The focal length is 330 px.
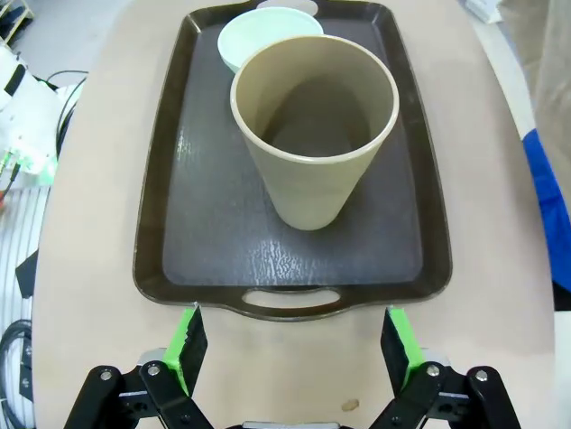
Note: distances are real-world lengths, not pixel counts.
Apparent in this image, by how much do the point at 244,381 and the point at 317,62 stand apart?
262 millimetres

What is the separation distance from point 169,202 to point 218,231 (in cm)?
6.3

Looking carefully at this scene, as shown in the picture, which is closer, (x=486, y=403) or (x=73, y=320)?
(x=486, y=403)

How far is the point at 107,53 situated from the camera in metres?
0.41

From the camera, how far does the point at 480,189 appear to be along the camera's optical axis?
1.027 feet

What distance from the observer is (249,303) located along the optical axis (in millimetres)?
285

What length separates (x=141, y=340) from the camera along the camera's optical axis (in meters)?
0.28

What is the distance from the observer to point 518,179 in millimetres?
315

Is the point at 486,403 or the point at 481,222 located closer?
the point at 486,403

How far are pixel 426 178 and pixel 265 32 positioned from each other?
247mm

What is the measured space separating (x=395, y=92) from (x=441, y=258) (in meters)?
0.17

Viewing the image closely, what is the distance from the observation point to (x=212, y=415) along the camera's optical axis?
0.839ft

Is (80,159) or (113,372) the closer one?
(113,372)

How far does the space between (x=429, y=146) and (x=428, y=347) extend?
193mm

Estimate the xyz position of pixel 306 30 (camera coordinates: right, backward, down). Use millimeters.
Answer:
(23, -334, -211)

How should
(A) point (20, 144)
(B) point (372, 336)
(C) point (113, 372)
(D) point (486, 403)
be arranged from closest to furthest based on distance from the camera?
1. (D) point (486, 403)
2. (C) point (113, 372)
3. (B) point (372, 336)
4. (A) point (20, 144)

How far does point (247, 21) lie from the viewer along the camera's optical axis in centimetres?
33.5

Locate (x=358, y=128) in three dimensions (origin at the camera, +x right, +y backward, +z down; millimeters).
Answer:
(52, -226, -62)

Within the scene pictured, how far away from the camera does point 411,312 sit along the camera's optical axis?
10.92 inches

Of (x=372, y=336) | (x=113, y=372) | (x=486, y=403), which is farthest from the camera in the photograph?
(x=372, y=336)

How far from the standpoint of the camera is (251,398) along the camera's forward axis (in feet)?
0.85

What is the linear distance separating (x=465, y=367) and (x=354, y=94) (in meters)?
0.26

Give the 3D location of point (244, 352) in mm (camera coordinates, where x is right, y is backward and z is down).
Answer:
(-37, -274, 123)
